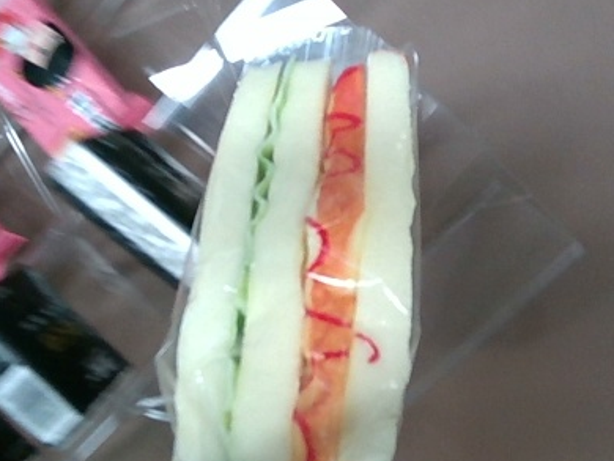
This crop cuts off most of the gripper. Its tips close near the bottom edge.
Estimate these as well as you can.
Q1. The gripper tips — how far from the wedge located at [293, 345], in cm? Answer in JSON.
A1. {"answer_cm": 5.0}

